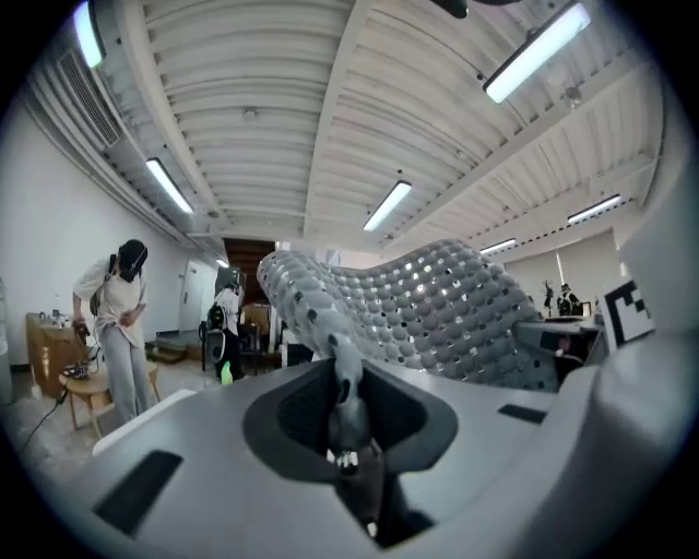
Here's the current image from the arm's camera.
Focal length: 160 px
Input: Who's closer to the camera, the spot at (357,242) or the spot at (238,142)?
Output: I'd say the spot at (238,142).
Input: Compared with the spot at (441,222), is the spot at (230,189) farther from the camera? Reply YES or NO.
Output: NO
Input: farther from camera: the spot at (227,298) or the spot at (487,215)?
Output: I think the spot at (487,215).
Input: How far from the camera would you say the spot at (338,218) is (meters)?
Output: Approximately 3.00 metres.
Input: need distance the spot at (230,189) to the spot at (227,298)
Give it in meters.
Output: That's roughly 1.68 metres.
